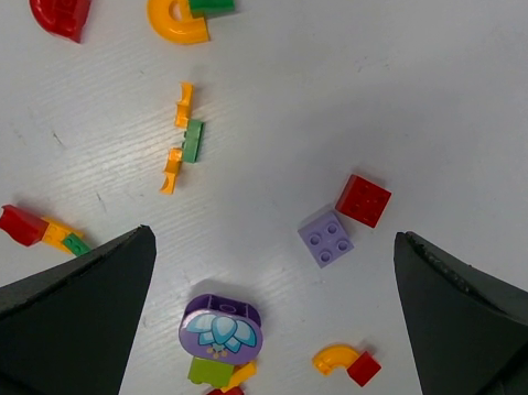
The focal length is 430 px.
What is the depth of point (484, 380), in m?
0.081
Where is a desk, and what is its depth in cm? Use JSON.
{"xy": [492, 52], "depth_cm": 35.1}
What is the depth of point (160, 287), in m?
0.343
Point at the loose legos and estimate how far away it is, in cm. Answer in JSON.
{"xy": [325, 240], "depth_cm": 33.5}
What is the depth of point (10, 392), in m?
0.075
